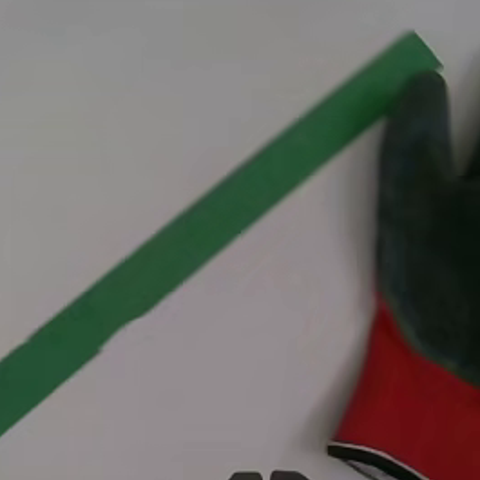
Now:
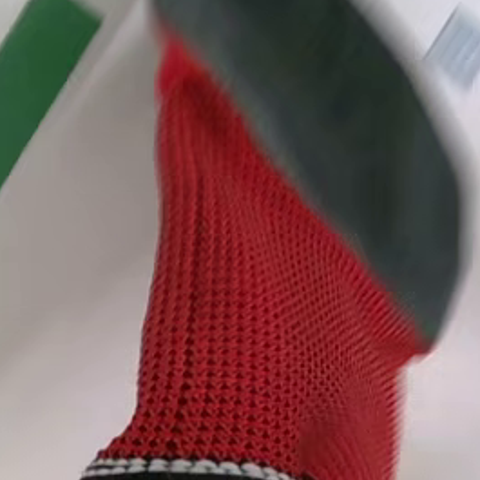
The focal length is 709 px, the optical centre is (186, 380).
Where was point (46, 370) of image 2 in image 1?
[319, 280]
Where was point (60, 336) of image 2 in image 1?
[336, 260]
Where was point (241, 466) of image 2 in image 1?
moved
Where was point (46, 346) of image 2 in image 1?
[324, 264]
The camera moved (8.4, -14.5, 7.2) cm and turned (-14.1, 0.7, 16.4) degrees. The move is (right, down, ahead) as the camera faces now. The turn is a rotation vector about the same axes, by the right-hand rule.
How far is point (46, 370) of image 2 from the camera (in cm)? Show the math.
Match in image 1: (319, 280)
Lens distortion: small
With the camera's turn undone = (319, 280) rotated by (14.1, -0.7, -16.4) degrees = (258, 59)
Disparity in y = 59 - 370 = -311 px
Pixels from centre = 59 - 380 = -321 px
Depth = (focal length · move down - pixels from centre · move ahead) / disparity = (709 · (-14.5) - (-321) · 7.2) / (-311) = (-10280.5 - (-2311.2)) / (-311) = -7969.3 / (-311) = 25.6 cm
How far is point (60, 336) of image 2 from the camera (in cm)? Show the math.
Match in image 1: (336, 260)
Lens distortion: small
With the camera's turn undone = (336, 260) rotated by (14.1, -0.7, -16.4) degrees = (270, 31)
Disparity in y = 31 - 336 = -305 px
Pixels from centre = 31 - 380 = -349 px
Depth = (focal length · move down - pixels from centre · move ahead) / disparity = (709 · (-14.5) - (-349) · 7.2) / (-305) = (-10280.5 - (-2512.8)) / (-305) = -7767.7 / (-305) = 25.5 cm
